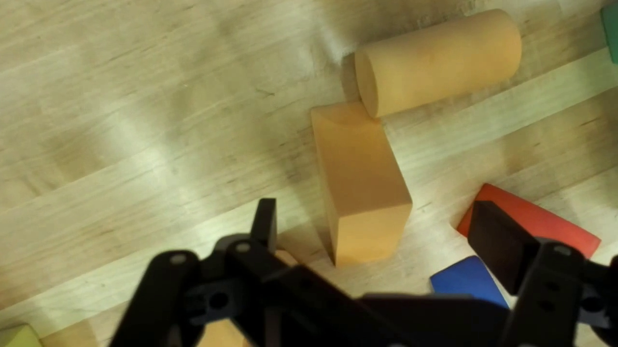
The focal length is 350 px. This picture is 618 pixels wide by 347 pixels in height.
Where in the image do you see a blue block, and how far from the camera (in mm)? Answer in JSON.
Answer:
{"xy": [466, 279], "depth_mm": 230}

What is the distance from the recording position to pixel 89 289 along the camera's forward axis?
0.702 ft

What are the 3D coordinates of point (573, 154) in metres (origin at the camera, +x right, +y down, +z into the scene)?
(0.171, -0.012, 0.230)

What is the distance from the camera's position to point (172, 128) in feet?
0.656

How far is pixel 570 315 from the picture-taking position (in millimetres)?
80

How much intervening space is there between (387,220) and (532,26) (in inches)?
5.81

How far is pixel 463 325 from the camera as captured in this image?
0.278ft

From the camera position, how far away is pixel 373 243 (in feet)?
0.661

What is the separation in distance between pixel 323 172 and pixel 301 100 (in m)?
0.047

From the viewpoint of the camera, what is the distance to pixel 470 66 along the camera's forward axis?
0.172 meters

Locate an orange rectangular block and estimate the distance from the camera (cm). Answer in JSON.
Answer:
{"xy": [362, 164], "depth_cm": 18.1}

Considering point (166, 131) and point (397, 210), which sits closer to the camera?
point (397, 210)

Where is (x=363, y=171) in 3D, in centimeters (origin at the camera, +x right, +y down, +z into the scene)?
(2.7, -0.1, 17.8)

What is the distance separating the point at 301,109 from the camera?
0.205m

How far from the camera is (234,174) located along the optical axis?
0.209 metres

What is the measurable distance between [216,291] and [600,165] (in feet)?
0.841

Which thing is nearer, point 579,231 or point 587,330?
point 579,231

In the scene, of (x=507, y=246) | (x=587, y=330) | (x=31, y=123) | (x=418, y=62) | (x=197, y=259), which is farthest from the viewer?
(x=587, y=330)

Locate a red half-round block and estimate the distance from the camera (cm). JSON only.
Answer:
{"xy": [545, 222], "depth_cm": 19.7}

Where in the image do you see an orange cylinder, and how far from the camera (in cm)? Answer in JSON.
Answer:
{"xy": [439, 63], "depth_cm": 17.0}

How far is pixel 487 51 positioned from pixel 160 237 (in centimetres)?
20.5
